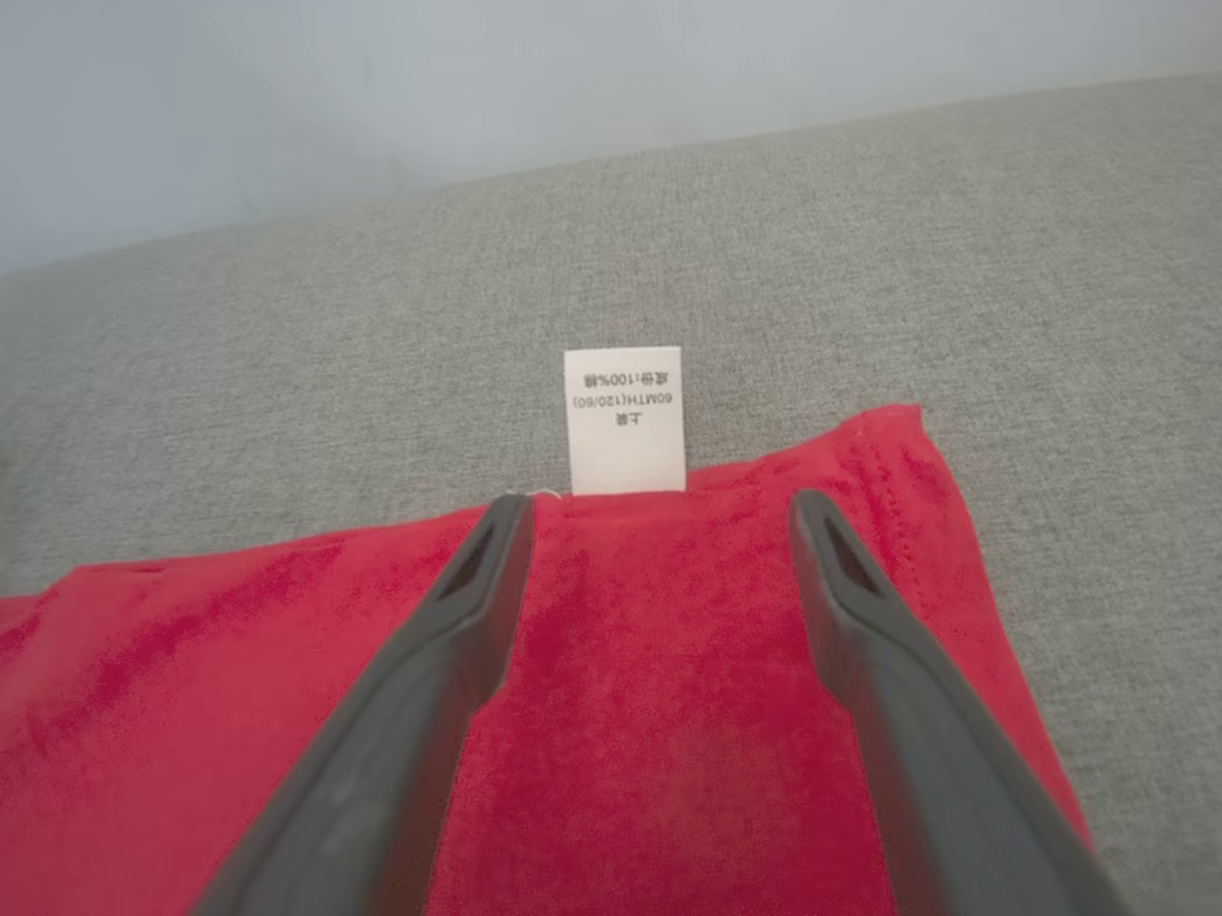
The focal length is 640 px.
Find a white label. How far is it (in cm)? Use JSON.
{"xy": [620, 381], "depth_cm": 13.9}
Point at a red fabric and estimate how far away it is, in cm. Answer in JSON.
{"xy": [85, 717], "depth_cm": 13.5}
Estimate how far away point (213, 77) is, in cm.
35.0
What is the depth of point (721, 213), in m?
0.219
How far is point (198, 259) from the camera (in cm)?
23.9
